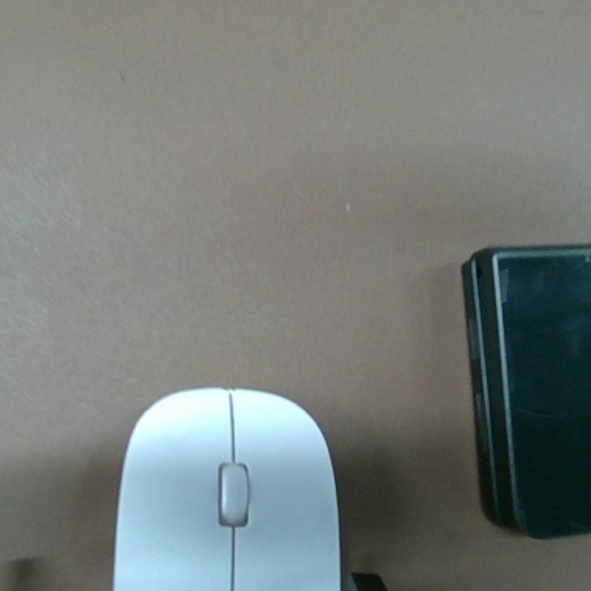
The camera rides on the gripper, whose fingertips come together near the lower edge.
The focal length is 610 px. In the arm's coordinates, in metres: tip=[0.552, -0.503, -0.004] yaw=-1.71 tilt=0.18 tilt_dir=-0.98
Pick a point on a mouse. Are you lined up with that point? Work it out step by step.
Mouse: at (230, 577)
Going straight down, the gripper lands at: (170, 587)
Offset right in the picture: about 0.013 m
Offset up in the picture: about 0.008 m
Picture right, in the arm's axes = (cos(yaw), sin(yaw)) = (cos(-1.71), sin(-1.71)) = (-0.139, -0.990)
Picture up, in the arm's axes = (-sin(yaw), cos(yaw)) = (0.990, -0.139)
Move = offset right * picture right + offset up * picture up = 0.013 * (-0.139, -0.990) + 0.008 * (0.990, -0.139) = (0.006, -0.014) m
New position = tip + move = (0.552, -0.503) + (0.006, -0.014) = (0.558, -0.517) m
Length of the move = sqrt(0.006^2 + (-0.014)^2) = 0.015 m
Lined up (within 0.02 m)? 0.015 < 0.02, so yes
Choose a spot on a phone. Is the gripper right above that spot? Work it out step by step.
Phone: at (588, 388)
Going straight down, the gripper lands at: (170, 587)
Offset right in the picture: about 0.115 m
Offset up in the picture: about 0.052 m
Picture right, in the arm's axes = (cos(yaw), sin(yaw)) = (cos(-1.71), sin(-1.71)) = (-0.139, -0.990)
Picture up, in the arm's axes = (-sin(yaw), cos(yaw)) = (0.990, -0.139)
Move = offset right * picture right + offset up * picture up = 0.115 * (-0.139, -0.990) + 0.052 * (0.990, -0.139) = (0.035, -0.121) m
New position = tip + move = (0.552, -0.503) + (0.035, -0.121) = (0.587, -0.624) m
Length of the move = sqrt(0.035^2 + (-0.121)^2) = 0.126 m
Lined up (within 0.02 m)? 0.126 >= 0.02, so no
